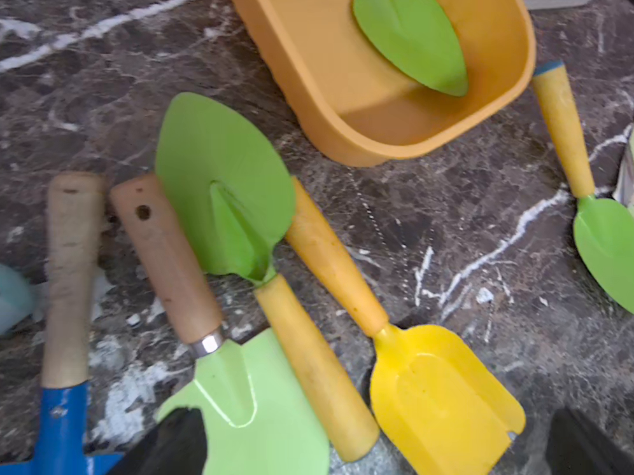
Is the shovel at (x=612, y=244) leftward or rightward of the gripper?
I'd say right.
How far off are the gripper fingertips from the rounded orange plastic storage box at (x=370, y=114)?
The gap is 22cm.
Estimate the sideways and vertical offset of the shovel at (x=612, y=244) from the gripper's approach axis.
It's 20cm to the right and 11cm down.
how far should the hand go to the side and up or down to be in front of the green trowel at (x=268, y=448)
Adjust 6cm to the left and 13cm down.
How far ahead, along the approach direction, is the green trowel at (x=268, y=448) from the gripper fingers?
It's 8cm.
